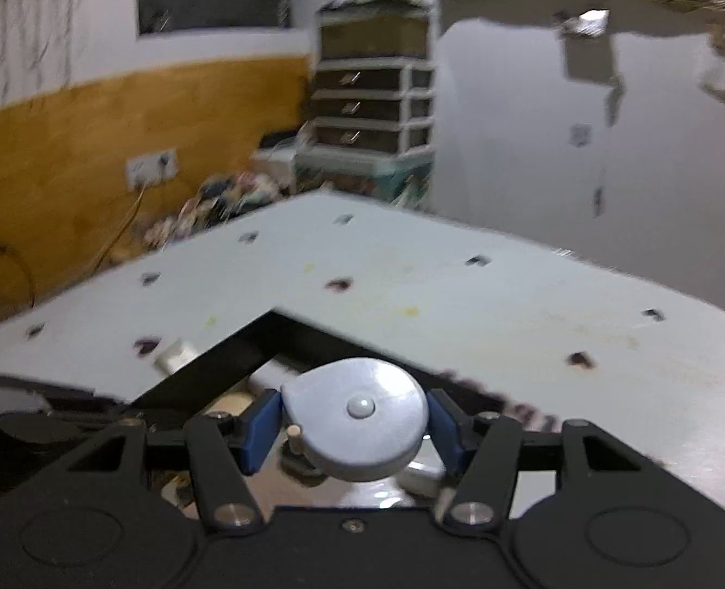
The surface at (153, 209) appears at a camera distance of 113.3 centimeters.
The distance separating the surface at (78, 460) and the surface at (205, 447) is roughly 2.9 centimeters.
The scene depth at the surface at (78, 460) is 6.4 centimeters.
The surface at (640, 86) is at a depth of 77.4 centimeters.
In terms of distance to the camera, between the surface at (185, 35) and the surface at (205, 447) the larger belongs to the surface at (185, 35).
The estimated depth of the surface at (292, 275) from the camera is 52.9 centimeters.
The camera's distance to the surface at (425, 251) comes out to 58.6 centimeters.
